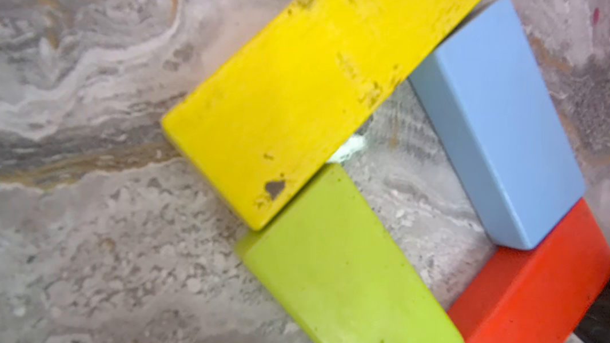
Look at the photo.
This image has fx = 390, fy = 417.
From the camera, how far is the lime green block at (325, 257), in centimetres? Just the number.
8.8

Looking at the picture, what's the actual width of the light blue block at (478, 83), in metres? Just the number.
0.032

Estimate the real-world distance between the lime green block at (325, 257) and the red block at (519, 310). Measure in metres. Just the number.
0.063

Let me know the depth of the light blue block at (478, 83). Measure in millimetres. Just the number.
100

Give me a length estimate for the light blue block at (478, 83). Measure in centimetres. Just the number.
6.0

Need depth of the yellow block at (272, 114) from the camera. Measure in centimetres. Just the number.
8.2

